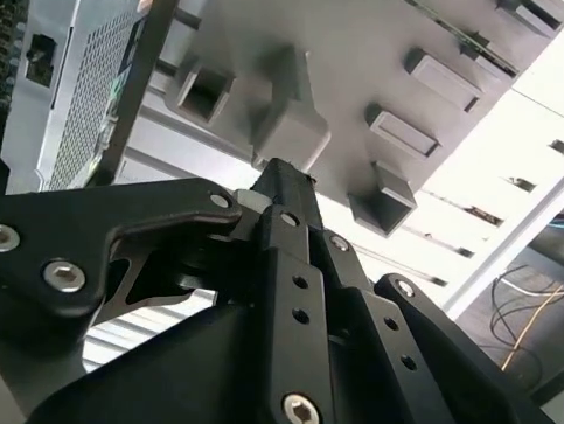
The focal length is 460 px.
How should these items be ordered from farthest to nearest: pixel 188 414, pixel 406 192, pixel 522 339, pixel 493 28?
pixel 522 339 → pixel 406 192 → pixel 493 28 → pixel 188 414

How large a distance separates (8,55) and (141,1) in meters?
0.120

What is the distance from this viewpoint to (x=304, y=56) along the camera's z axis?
319 mm

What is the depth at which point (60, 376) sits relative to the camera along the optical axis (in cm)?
6.9

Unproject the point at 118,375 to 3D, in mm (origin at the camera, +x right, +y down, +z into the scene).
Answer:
(-23, 23, 64)

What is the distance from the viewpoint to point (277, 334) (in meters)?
0.078

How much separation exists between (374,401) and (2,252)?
6.7 cm

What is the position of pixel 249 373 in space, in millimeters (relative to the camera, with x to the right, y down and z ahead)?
(-5, 26, 73)

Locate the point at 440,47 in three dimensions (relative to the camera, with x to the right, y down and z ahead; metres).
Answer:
(0.111, -0.116, 0.331)

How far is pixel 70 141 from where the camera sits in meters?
0.242

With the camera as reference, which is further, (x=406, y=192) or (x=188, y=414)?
(x=406, y=192)

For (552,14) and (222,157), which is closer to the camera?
(552,14)

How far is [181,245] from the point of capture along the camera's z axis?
109 millimetres

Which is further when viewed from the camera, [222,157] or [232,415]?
[222,157]

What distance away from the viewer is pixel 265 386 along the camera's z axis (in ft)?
0.218

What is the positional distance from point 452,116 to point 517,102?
5.3 centimetres

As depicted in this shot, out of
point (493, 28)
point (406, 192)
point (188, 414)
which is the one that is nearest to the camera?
point (188, 414)

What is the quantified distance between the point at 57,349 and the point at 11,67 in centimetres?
31.8

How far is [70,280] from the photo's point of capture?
0.236ft

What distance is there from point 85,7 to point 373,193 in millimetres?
276

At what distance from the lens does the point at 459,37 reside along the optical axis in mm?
325

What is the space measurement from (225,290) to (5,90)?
1.002ft

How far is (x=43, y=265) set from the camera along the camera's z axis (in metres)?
0.072
